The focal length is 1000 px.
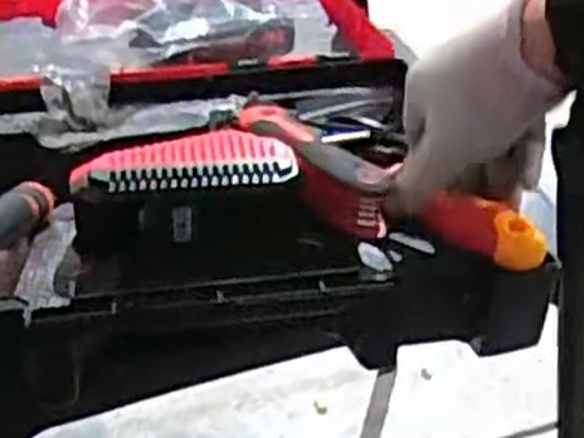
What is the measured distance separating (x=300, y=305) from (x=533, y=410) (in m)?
0.633

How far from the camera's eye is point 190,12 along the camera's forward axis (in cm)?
72.9

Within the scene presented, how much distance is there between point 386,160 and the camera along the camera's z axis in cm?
65.0

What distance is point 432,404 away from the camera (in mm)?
1058

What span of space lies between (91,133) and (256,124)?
0.121 meters

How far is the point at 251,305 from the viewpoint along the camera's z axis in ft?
1.661

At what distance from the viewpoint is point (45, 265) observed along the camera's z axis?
1.751 feet

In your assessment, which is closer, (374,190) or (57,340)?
(57,340)

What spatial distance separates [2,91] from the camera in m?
0.679

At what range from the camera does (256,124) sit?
0.610m

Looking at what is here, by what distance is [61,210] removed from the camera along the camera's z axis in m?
0.576

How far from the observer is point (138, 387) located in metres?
0.544

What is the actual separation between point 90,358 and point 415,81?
0.218m

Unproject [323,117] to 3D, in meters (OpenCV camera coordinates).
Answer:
(0.021, -0.071, 0.701)

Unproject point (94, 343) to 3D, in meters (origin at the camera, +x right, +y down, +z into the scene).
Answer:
(-0.100, 0.063, 0.500)

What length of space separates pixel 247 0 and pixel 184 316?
1.142ft

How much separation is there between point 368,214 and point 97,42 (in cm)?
26.3

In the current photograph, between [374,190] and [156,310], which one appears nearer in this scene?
[156,310]

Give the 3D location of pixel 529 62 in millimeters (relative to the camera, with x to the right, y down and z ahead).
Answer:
(109, -72, 469)

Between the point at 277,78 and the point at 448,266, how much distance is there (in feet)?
0.789
